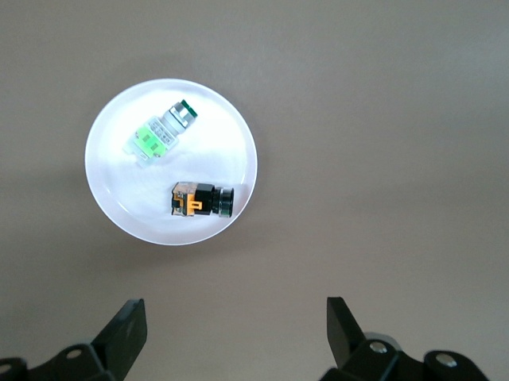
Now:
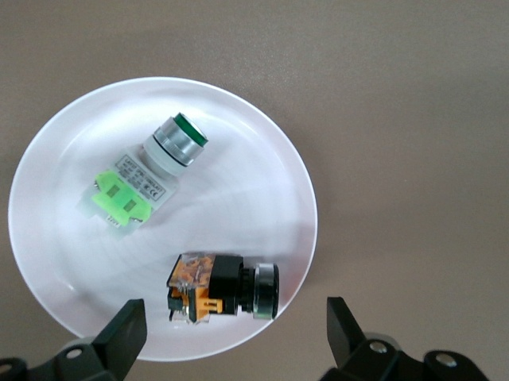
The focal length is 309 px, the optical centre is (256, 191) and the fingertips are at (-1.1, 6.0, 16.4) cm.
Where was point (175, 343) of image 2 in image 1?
[174, 234]
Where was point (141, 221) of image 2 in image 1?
[159, 156]
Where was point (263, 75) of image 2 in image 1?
[230, 82]
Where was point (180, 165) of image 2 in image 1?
[183, 127]
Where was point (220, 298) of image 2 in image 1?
[201, 201]
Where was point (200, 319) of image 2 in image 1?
[189, 214]
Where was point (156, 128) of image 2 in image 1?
[170, 106]
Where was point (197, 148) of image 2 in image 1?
[192, 119]
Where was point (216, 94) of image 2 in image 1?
[203, 90]
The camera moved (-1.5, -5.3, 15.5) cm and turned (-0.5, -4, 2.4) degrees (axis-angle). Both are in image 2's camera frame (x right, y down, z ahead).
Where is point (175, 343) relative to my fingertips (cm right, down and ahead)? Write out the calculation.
Same point in image 1: (174, 234)
Lens distortion: small
With the camera's turn undone = (174, 234) rotated by (0.5, 4, -2.4) degrees = (199, 233)
Shift in y = 233 − 343 = -110 px
Pixels from centre = 233 − 191 = 42 px
Depth = (focal length × move down − pixels from centre × move ahead) / shift = (309 × (-5.3) − 42 × 15.5) / (-110) = (-1637.7 − 651) / (-110) = -2288.7 / (-110) = 20.8 cm
Right of the camera = (x − centre x) × depth / focal length = (175 − 256) × 20.8 / 309 = -5.5 cm
Down from the camera = (y − centre y) × depth / focal length = (343 − 191) × 20.8 / 309 = 10.2 cm
From the fingertips = (right, down, depth) − fingertips = (-5.5, 10.2, 20.8) − (-1.1, 6.0, 16.4) = (-4.4, 4.2, 4.4) cm
Would closing now pinch that exact spot? no
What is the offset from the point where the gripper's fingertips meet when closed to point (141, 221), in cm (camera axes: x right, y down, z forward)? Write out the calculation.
Same point in image 1: (159, 156)
Lens distortion: small
With the camera's turn undone = (159, 156) rotated by (0.5, 4, -2.4) degrees = (181, 158)
Shift in y = 158 − 221 = -63 px
Pixels from centre = 158 − 191 = -33 px
Depth = (focal length × move down − pixels from centre × move ahead) / shift = (309 × (-5.3) − (-33) × 15.5) / (-63) = (-1637.7 − (-511.5)) / (-63) = -1126.2 / (-63) = 17.9 cm
Right of the camera = (x − centre x) × depth / focal length = (141 − 256) × 17.9 / 309 = -6.7 cm
Down from the camera = (y − centre y) × depth / focal length = (221 − 191) × 17.9 / 309 = 1.7 cm
From the fingertips = (right, down, depth) − fingertips = (-6.7, 1.7, 17.9) − (-1.1, 6.0, 16.4) = (-5.6, -4.3, 1.5) cm
Would closing now pinch that exact spot? no
